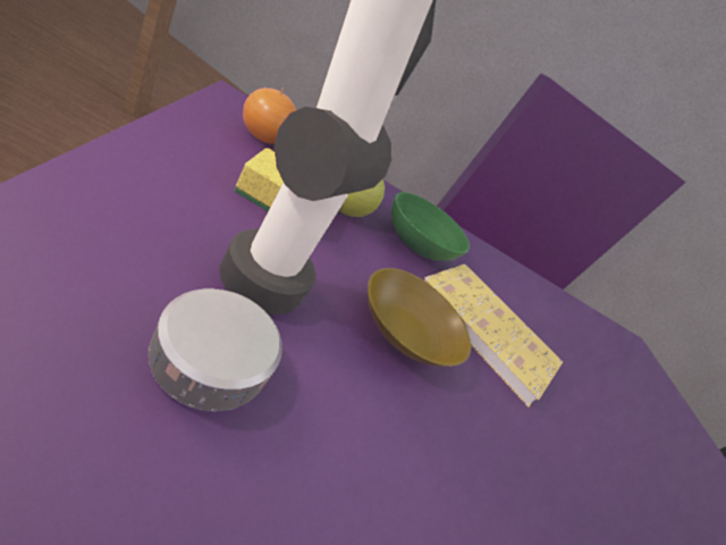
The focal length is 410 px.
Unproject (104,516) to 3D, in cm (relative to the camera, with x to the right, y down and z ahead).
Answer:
(-12.9, 12.2, 20.6)

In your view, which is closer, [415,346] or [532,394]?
[415,346]

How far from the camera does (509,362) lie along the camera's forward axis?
1.630 feet

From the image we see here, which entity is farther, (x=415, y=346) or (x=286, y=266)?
(x=415, y=346)

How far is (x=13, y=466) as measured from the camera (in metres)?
0.201

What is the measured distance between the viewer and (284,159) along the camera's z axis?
0.297 m

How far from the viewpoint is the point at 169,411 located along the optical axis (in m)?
0.260

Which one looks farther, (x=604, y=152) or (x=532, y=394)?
(x=604, y=152)

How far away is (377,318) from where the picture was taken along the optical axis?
15.69 inches

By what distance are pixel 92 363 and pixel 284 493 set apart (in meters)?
0.144

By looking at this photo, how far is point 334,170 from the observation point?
11.00 inches

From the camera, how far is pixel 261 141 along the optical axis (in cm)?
60.7

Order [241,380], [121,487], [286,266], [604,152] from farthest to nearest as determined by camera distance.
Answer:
[604,152]
[286,266]
[241,380]
[121,487]

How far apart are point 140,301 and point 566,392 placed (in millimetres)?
526

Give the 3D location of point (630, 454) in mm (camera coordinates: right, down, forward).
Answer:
(342, 233, 528)

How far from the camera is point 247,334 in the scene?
0.291 m

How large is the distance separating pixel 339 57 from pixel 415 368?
29.1 cm

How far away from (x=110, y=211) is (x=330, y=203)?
0.195 meters

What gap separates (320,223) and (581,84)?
2.678m

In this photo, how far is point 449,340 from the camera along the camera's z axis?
0.465 metres

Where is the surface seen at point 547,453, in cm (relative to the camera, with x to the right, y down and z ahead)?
(19.6, 19.2, 43.7)

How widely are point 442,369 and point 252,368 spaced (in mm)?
238

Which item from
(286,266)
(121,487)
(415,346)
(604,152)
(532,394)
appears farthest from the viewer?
(604,152)
